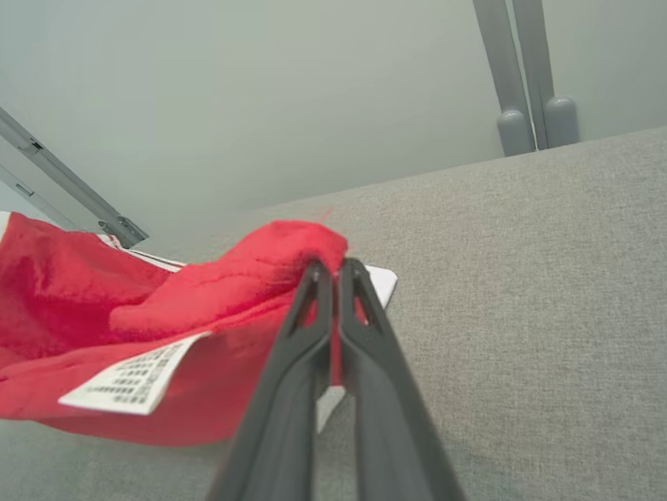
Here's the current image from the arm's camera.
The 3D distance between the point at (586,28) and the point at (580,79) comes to 70 mm.
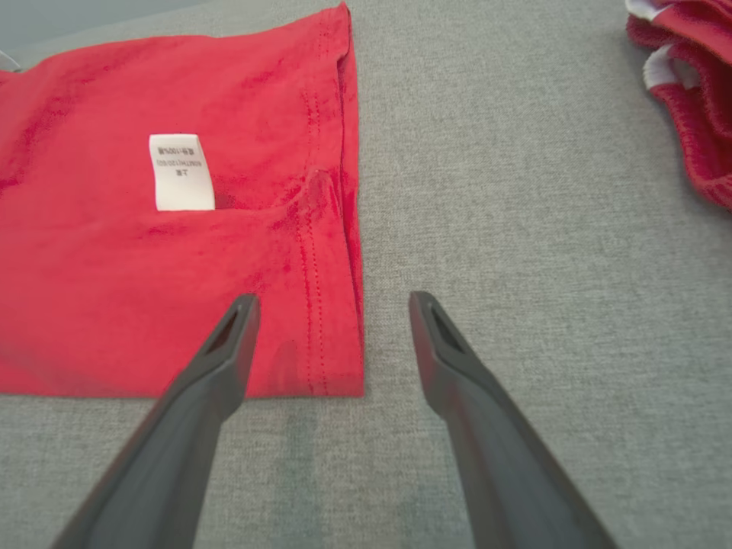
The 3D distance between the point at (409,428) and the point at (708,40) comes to 186 mm.
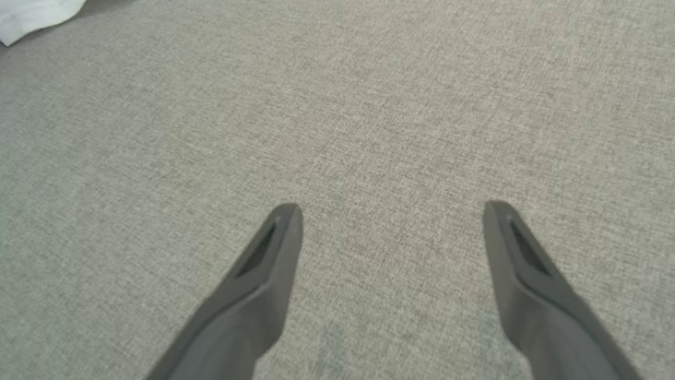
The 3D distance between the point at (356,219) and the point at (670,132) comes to 117 mm.
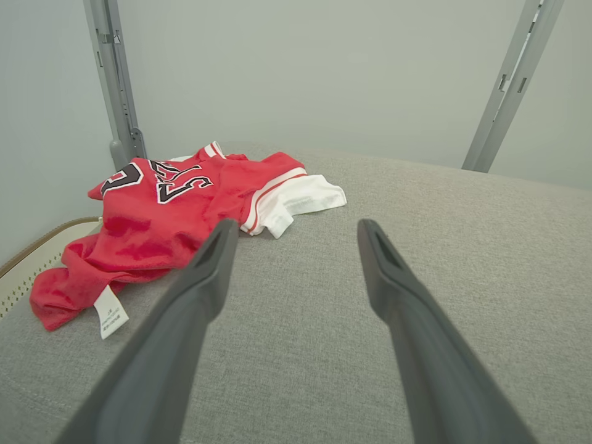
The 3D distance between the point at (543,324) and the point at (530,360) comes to 43 mm.
